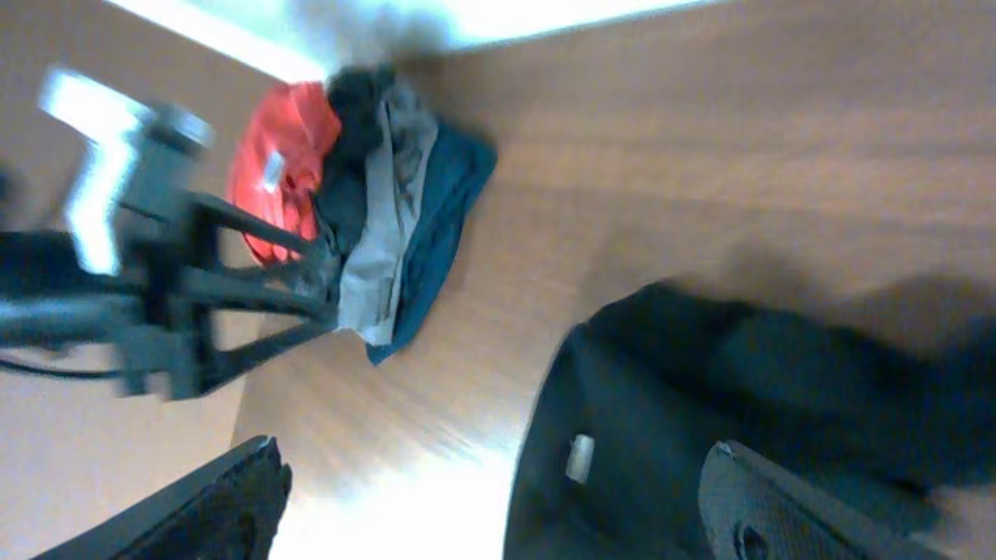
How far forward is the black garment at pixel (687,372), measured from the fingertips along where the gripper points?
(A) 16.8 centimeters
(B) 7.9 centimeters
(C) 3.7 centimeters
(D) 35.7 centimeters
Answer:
(A) 16.8 centimeters
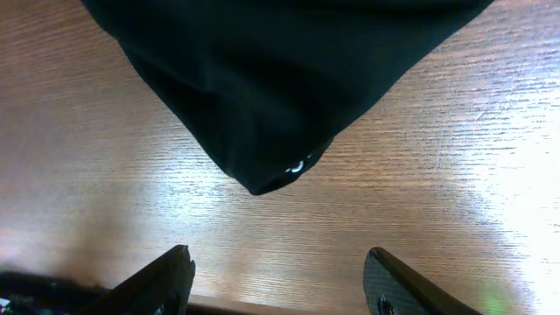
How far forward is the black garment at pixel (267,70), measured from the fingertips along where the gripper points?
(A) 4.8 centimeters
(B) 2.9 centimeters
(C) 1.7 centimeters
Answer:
(A) 4.8 centimeters
